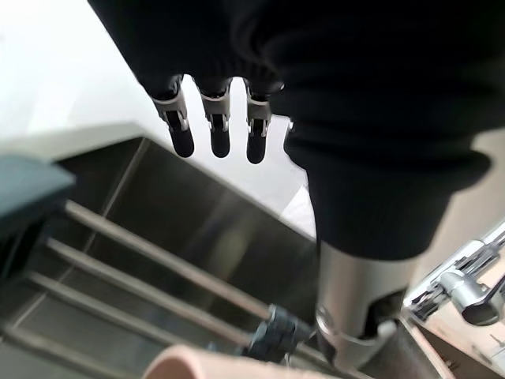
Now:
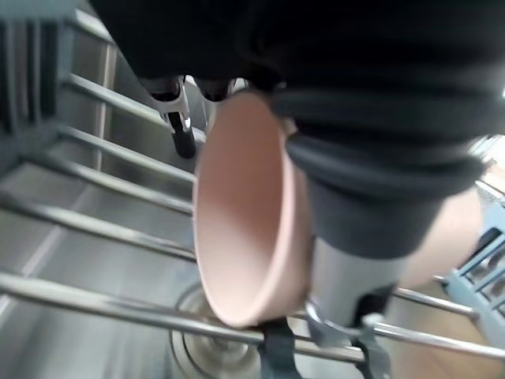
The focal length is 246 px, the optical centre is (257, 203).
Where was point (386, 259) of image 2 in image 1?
on the gripper
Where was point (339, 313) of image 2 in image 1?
on the gripper
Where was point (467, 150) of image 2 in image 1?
on the gripper
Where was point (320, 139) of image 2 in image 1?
on the gripper
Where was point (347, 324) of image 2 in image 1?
on the gripper
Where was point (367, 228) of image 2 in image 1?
on the gripper
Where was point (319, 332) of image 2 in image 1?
on the gripper
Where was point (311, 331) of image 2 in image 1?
on the gripper
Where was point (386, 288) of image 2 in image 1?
on the gripper
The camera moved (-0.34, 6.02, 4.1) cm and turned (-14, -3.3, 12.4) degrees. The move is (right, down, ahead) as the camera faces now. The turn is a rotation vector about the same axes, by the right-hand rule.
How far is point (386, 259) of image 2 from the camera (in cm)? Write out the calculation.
Same point in image 1: it moves with the camera, so can't triangulate
Estimated depth ≈ 5.9 cm
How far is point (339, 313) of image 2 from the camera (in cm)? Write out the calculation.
Same point in image 1: it moves with the camera, so can't triangulate
Estimated depth ≈ 7.3 cm
